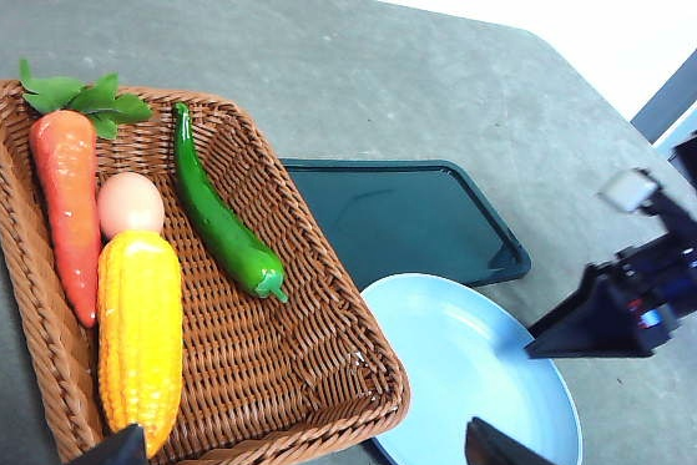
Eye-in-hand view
> Tell me the sideways distance I'd have to cover to line up with the carrot at column 69, row 206. Answer in a sentence.
The lateral move that lines the hand up with the carrot at column 69, row 206 is 145 mm left.
> Compute the distance between the fingertips and the brown wicker basket at column 311, row 373. Answer in a sentence.
From the end effector fingertips to the brown wicker basket at column 311, row 373 it is 255 mm.
> Does the TCP fall short of the carrot at column 69, row 206 after 200 mm along its heading?
yep
